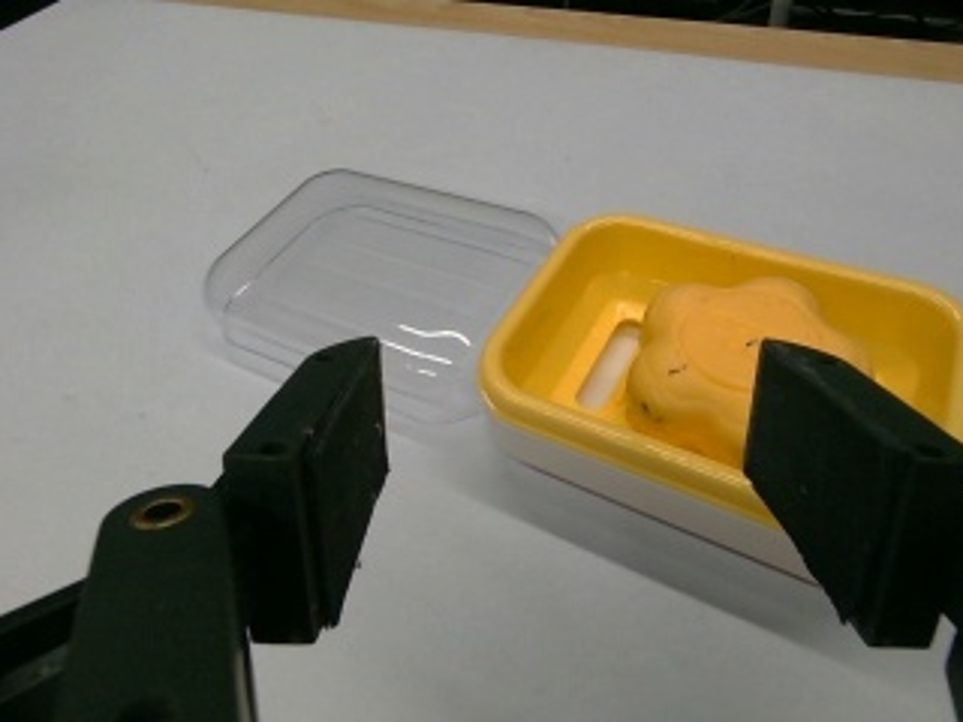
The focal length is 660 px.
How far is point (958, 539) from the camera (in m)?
0.068
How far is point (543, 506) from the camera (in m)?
0.202
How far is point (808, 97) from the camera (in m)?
0.333
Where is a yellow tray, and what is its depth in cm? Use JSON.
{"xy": [621, 257], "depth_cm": 23.5}
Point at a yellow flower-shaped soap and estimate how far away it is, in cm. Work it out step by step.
Position in the image: (708, 323)
Edge pixels: (633, 426), (811, 298)
Span in the image = √((811 - 633)² + (426 - 298)²) = 219 px
Real span ≈ 6.3 cm
Distance = focal length · real span / span in the image = 660 · 6.3 / 219 = 19.0 cm
